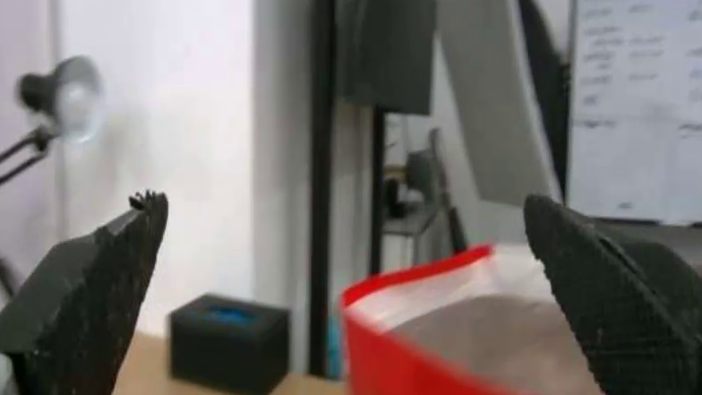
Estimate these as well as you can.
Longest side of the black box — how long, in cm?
22 cm
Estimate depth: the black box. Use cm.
77 cm
